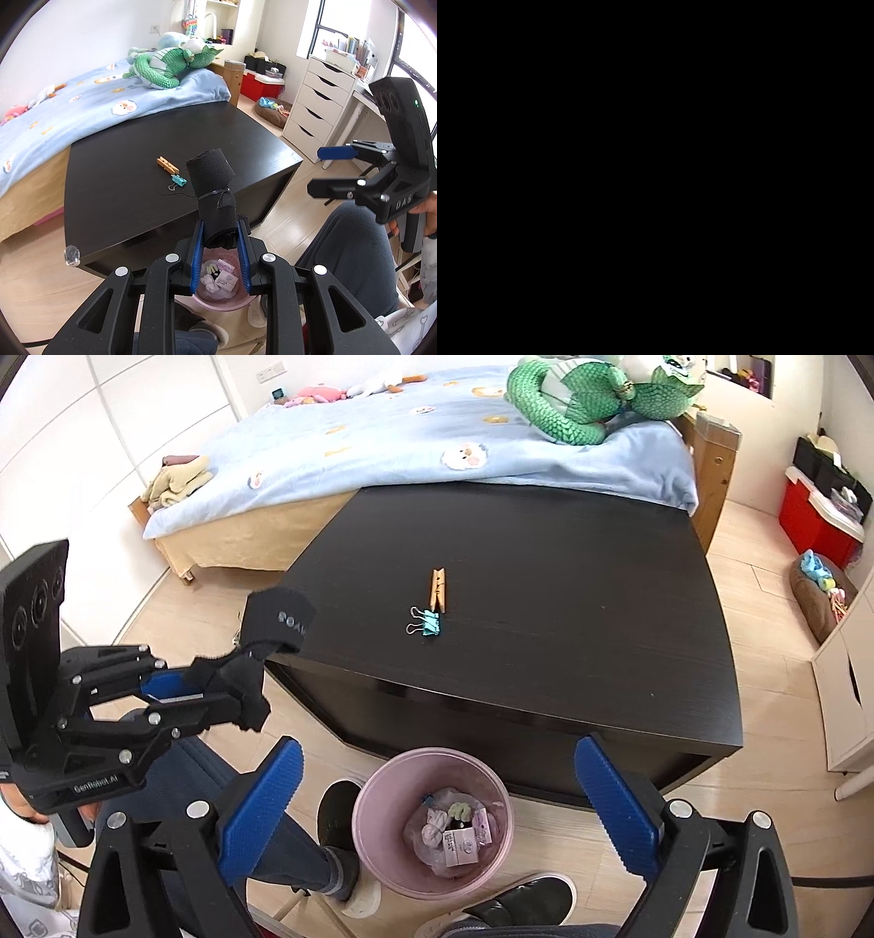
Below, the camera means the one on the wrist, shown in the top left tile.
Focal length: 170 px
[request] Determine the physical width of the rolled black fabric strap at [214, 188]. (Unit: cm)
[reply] 2.7 cm
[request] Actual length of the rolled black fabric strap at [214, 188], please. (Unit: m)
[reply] 0.075 m
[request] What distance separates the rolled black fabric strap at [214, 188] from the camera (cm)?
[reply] 12.2 cm
